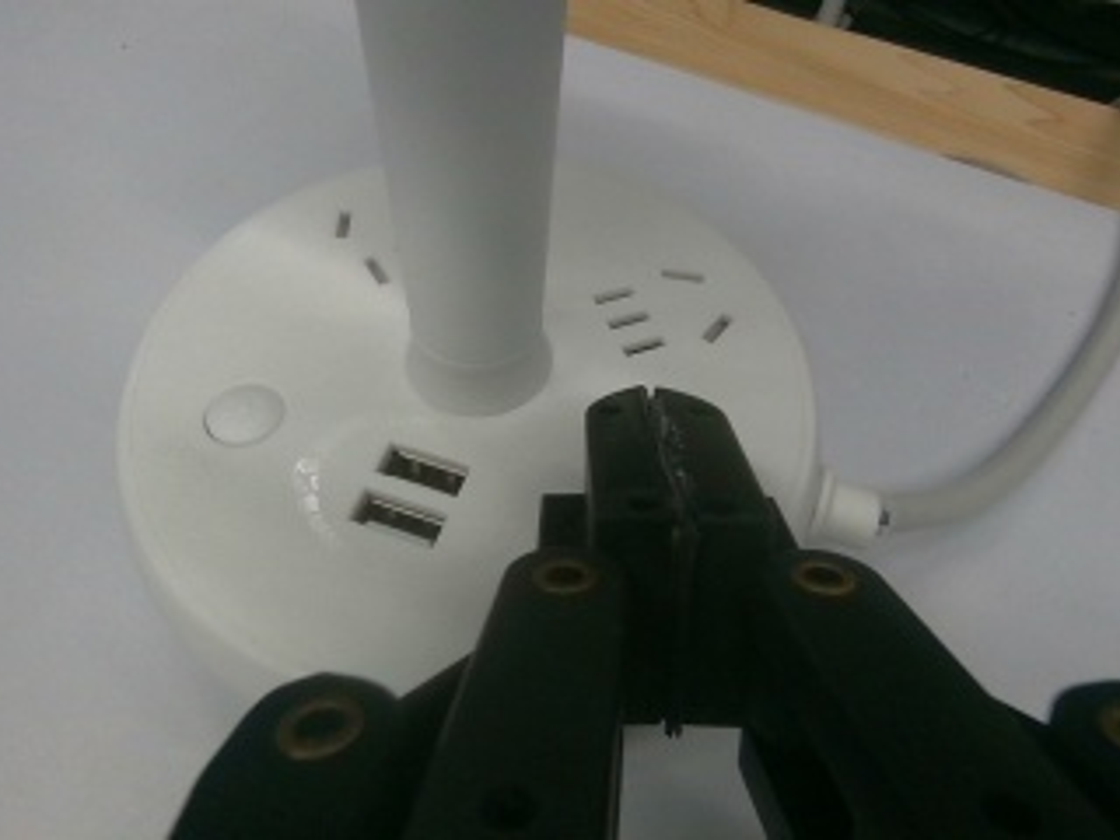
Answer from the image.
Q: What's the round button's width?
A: Around 12 millimetres across.
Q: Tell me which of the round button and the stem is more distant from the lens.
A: The round button is further away.
